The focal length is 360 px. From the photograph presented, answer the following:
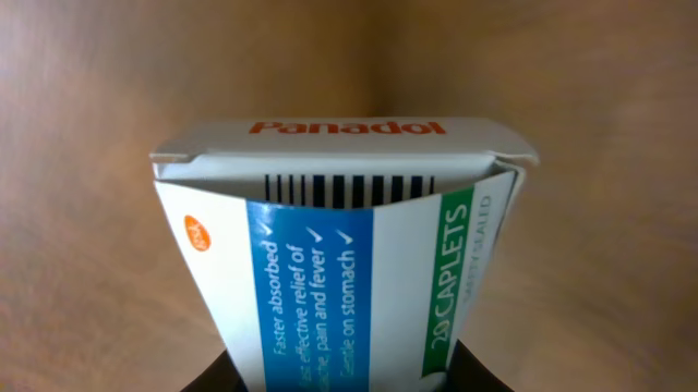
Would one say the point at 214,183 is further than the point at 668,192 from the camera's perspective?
No

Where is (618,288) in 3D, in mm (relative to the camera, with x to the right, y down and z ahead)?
(102, 35, 133)

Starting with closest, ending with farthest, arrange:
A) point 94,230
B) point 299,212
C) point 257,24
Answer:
point 299,212 < point 257,24 < point 94,230

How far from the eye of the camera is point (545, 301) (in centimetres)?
13.3

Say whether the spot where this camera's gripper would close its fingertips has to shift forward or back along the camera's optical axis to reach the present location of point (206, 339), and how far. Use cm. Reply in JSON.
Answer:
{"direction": "forward", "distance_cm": 3.5}

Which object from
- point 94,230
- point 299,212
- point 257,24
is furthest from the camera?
point 94,230

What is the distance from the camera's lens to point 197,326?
0.128 metres

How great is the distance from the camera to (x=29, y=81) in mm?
90

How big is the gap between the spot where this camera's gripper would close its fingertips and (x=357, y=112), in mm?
57

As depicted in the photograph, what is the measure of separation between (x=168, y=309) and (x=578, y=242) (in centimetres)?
14.6

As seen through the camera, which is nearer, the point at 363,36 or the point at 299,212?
the point at 299,212

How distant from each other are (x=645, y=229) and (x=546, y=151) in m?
0.052

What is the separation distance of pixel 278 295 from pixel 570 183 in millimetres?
102

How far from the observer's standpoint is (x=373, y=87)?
0.316 feet

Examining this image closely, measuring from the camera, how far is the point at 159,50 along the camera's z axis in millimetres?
89

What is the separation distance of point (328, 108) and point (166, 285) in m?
0.081

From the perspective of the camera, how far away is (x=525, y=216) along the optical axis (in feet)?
0.383

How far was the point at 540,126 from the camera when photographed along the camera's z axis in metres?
0.104

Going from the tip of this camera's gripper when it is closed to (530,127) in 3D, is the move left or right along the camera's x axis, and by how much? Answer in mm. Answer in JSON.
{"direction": "right", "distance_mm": 54}

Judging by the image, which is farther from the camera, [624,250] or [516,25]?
[624,250]

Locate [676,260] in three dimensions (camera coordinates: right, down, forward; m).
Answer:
(0.120, 0.024, 0.129)

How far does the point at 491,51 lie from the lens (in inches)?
3.71

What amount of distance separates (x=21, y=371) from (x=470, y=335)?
0.171 m

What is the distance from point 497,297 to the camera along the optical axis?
131mm

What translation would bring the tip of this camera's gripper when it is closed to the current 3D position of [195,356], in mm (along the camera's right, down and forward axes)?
(-58, 27, 39)

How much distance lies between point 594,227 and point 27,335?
0.202m

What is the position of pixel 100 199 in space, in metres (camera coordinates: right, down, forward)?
(-0.075, 0.001, 0.105)
